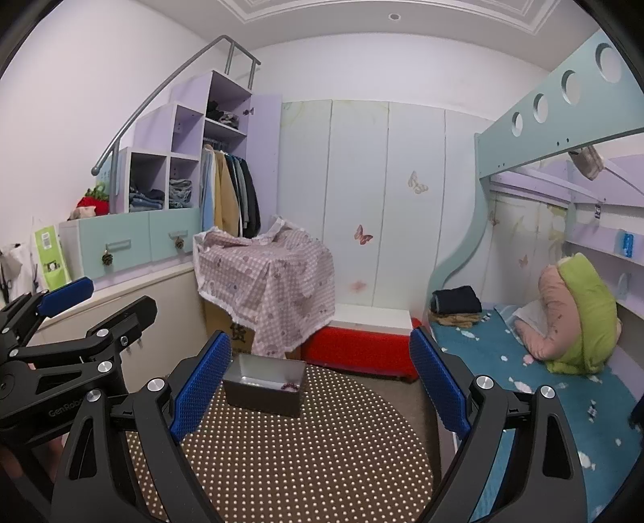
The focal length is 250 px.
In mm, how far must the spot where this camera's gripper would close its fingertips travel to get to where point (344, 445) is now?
329

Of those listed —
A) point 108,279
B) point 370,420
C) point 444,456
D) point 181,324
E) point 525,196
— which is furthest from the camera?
point 525,196

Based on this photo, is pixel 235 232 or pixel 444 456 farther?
pixel 235 232

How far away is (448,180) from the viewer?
4.690ft

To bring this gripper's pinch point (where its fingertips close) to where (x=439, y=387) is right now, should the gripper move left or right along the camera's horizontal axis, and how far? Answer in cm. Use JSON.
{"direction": "right", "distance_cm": 4.8}

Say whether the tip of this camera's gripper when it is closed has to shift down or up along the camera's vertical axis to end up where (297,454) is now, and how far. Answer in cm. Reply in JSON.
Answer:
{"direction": "down", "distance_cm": 25.9}

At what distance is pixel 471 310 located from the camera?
130.6cm

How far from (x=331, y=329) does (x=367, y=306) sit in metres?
0.396

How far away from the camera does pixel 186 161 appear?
1.168 meters

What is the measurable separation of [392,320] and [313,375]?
3.694 ft

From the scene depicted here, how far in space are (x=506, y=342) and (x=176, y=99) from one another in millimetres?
2559

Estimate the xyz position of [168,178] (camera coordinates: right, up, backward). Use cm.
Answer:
(-74.7, 44.5, -102.5)

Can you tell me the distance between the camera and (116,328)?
0.298 ft

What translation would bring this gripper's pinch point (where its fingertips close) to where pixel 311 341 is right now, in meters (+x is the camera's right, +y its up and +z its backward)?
(-0.039, -0.432, -1.401)

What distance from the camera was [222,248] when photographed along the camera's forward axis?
4.116 ft

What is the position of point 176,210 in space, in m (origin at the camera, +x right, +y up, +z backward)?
(-0.725, 0.292, -1.108)

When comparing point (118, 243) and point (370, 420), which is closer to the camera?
point (370, 420)

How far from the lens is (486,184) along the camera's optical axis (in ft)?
4.346

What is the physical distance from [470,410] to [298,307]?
124.9 centimetres

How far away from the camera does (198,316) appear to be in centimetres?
121.5

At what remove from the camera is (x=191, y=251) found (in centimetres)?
125.2

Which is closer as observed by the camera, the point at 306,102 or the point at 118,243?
the point at 118,243

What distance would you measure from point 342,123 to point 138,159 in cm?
131.9

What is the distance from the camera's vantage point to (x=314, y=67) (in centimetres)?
146.7

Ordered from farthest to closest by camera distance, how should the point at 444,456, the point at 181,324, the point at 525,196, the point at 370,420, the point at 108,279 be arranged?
the point at 525,196
the point at 181,324
the point at 108,279
the point at 444,456
the point at 370,420

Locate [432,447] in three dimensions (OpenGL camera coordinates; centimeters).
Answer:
(56.4, -88.2, -87.7)

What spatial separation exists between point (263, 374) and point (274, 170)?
1.505 meters
